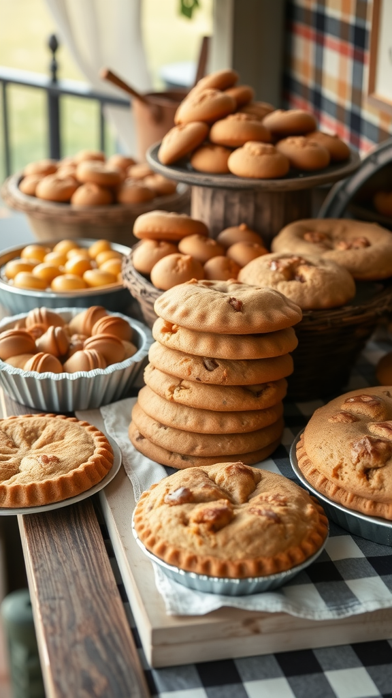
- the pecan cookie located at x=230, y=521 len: 16.4 cm.
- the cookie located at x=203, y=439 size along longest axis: 13.9 cm.
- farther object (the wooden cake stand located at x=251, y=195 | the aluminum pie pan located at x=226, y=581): The wooden cake stand.
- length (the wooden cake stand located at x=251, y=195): 23.5 cm.
